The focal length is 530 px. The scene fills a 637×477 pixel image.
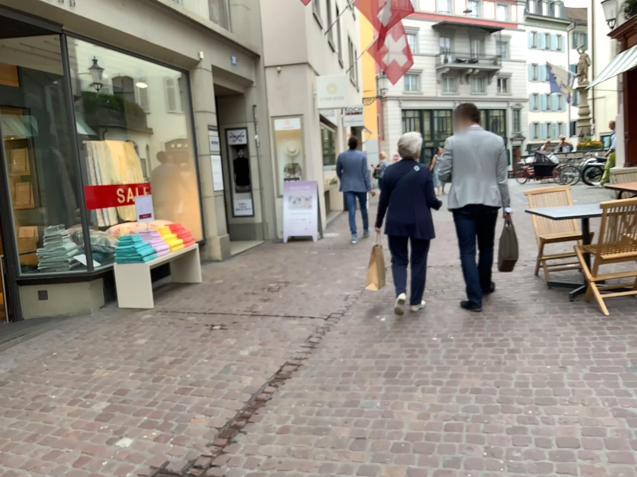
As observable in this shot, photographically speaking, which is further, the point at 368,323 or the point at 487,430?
the point at 368,323

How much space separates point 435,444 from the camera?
8.61 ft

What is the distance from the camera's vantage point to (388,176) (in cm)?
468

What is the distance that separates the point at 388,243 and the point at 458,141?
107 cm

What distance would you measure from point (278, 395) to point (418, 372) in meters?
0.91

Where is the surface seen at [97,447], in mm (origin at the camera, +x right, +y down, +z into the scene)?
(-1196, 1156, 2959)

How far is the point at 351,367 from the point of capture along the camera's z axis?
12.1ft

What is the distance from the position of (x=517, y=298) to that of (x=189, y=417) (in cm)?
314

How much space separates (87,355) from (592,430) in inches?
142

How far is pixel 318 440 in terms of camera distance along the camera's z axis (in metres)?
2.81

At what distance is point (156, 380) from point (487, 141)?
3296 millimetres

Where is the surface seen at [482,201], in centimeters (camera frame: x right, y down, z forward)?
(147, -33, 464)

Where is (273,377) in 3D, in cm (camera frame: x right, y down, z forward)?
(-27, 96, 368)

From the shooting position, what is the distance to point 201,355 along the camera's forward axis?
4195 mm

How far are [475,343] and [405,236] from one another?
1.20m

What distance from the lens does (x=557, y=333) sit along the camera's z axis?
3.88 m

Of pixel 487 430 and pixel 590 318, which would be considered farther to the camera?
pixel 590 318

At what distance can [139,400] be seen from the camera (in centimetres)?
349

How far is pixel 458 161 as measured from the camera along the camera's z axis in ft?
15.1

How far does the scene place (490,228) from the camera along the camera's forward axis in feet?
15.7
